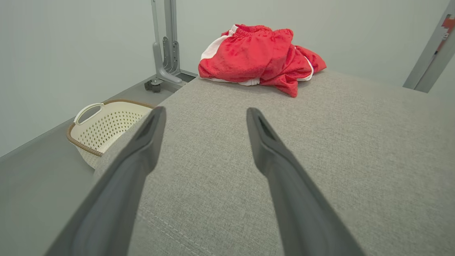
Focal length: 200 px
Comparing the red garment and the basket, the more distant object is the basket.
The longest side of the red garment is approximately 10.2 inches.
